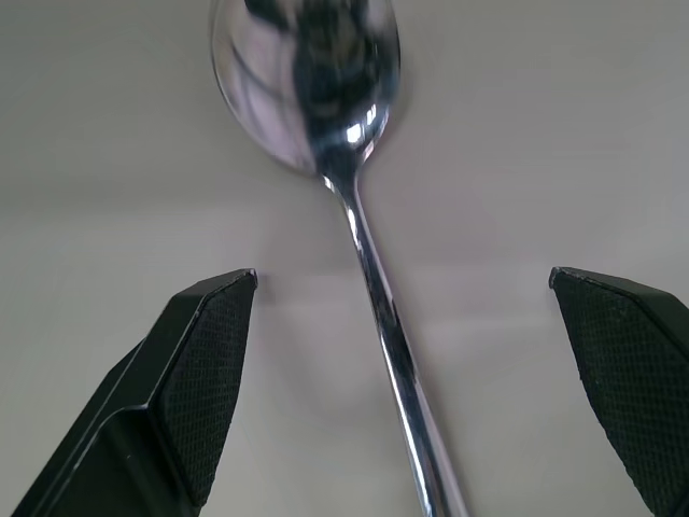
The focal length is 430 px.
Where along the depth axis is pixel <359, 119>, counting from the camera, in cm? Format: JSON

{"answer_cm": 10.5}

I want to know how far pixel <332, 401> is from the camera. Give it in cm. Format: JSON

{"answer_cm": 10.5}

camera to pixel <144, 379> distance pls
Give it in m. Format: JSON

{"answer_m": 0.060}

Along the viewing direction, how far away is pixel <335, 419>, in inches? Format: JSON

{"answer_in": 4.1}

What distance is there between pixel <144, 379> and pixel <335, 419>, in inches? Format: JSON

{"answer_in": 2.2}

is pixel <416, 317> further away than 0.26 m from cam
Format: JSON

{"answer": false}

